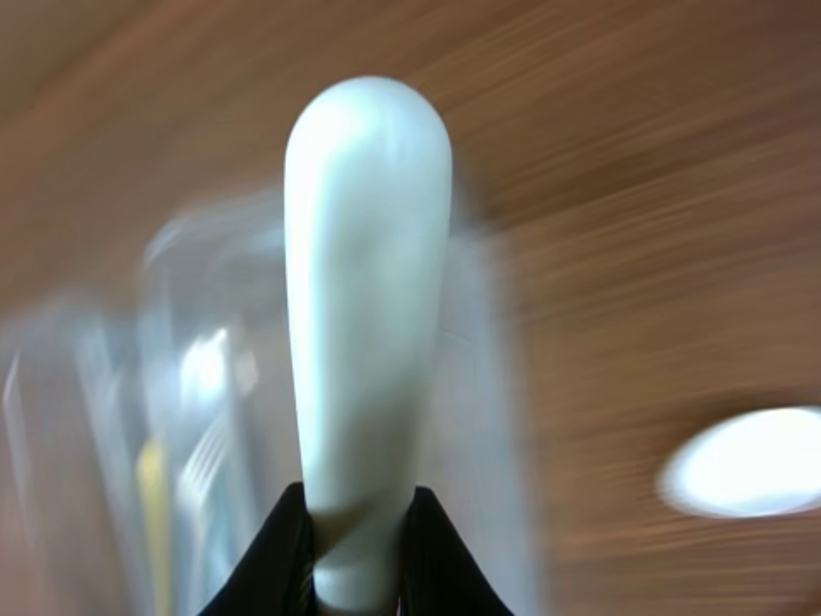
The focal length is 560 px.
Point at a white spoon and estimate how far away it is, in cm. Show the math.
Pixel: (779, 461)
Endpoints: (785, 408), (785, 512)
Span in the image = 512 − 408 = 104 px
True span ≈ 3.9 cm
Depth = focal length × true span ÷ span in the image = 560 × 3.9 ÷ 104 = 21.0 cm
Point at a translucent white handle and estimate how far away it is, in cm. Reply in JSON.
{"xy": [368, 148], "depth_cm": 6.5}
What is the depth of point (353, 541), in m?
0.08
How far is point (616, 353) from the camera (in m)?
0.24
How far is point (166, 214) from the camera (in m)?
0.36
